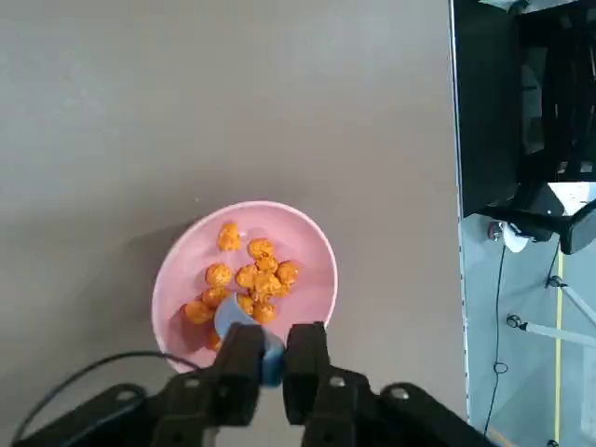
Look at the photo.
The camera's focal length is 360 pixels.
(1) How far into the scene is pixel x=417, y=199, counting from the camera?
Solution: 40.1 cm.
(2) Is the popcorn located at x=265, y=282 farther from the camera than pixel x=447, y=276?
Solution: Nope.
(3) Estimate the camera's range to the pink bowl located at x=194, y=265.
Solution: 26.8 cm.
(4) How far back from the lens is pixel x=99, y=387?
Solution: 25.8 cm.
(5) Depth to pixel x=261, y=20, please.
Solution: 27.5 cm.
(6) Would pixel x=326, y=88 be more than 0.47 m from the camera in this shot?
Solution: Nope.
